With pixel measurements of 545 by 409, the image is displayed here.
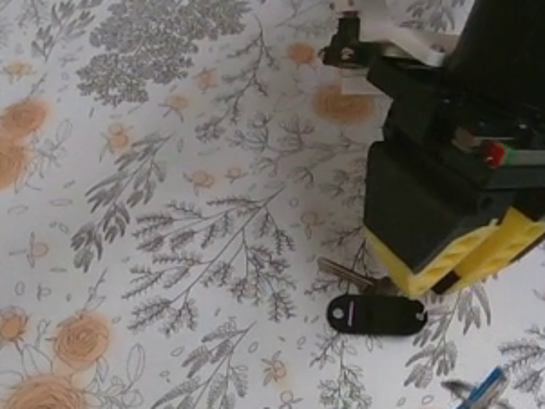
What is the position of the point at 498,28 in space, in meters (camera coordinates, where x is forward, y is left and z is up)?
(0.255, -0.079, 0.061)

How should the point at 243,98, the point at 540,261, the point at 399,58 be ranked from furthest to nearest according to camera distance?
the point at 243,98
the point at 540,261
the point at 399,58

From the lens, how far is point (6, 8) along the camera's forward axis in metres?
0.527

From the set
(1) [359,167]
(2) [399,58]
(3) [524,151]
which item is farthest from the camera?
(1) [359,167]

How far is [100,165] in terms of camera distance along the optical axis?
1.381 feet

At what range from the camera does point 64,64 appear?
1.585 feet

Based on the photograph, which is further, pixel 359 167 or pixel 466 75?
pixel 359 167

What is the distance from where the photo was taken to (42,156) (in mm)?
426

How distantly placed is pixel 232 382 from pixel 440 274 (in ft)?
0.358

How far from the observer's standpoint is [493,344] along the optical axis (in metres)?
0.340

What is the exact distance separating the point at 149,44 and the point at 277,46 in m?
0.089

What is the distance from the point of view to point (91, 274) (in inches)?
14.50

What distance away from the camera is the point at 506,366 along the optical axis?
0.332 m

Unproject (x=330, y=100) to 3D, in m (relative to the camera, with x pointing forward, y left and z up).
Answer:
(0.456, -0.036, 0.065)

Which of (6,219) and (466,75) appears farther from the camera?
(6,219)

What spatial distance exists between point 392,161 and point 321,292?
3.75 inches

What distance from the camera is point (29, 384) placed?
0.326 meters

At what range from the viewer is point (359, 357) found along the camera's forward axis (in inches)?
13.22

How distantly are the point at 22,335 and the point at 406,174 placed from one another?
0.203m

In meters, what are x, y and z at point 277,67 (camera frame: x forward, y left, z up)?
(0.478, -0.003, 0.090)

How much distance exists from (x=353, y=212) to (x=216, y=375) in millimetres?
124

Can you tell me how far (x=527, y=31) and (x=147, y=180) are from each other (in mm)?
234

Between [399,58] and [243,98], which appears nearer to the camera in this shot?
[399,58]
